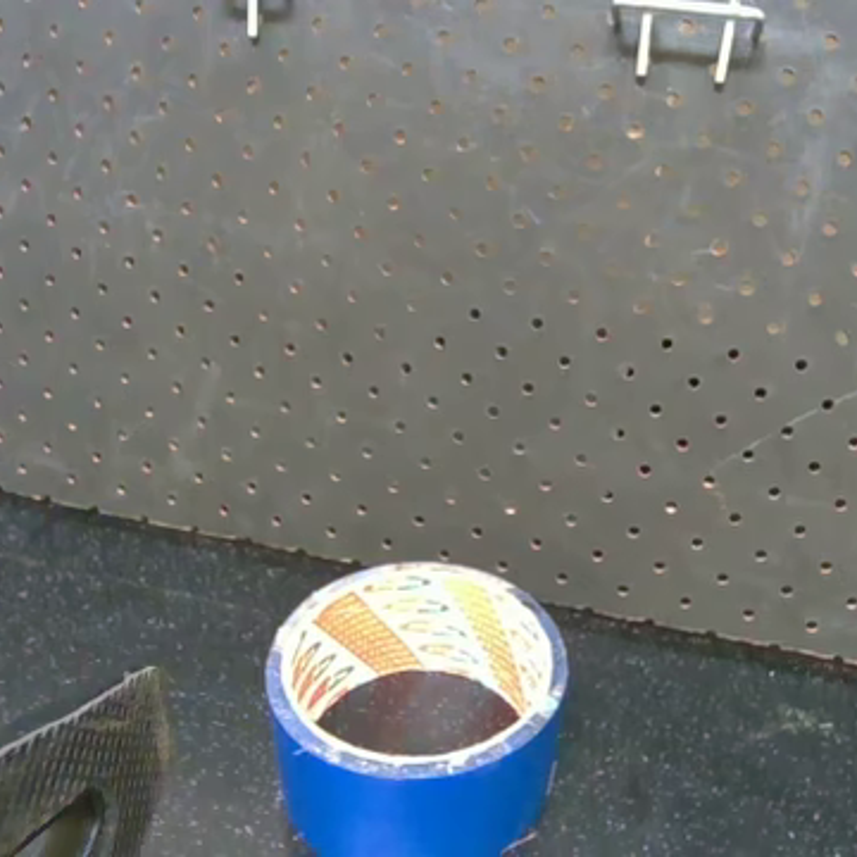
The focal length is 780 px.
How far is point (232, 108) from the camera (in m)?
0.319
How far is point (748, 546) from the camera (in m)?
0.323
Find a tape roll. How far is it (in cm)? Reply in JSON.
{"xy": [410, 620], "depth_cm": 27.9}
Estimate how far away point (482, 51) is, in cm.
29.9
